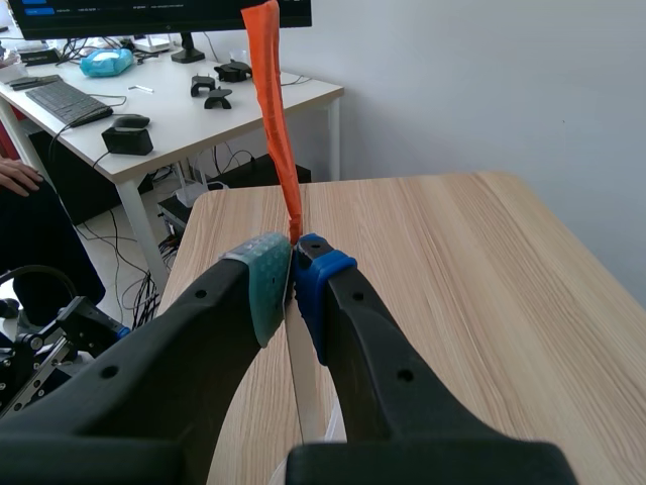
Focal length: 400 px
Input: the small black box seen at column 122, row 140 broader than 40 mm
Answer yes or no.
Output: Yes
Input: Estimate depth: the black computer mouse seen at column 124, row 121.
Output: Roughly 923 mm
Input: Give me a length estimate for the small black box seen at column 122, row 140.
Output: Roughly 103 mm
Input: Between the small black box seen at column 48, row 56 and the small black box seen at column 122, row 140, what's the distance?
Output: Roughly 1138 mm
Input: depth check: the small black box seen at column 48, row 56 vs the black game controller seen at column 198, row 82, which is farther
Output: The small black box
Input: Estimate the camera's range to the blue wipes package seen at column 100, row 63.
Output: Roughly 1353 mm
